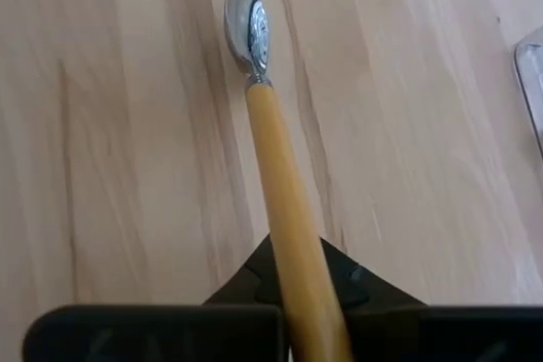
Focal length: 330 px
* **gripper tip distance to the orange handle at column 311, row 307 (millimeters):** 50
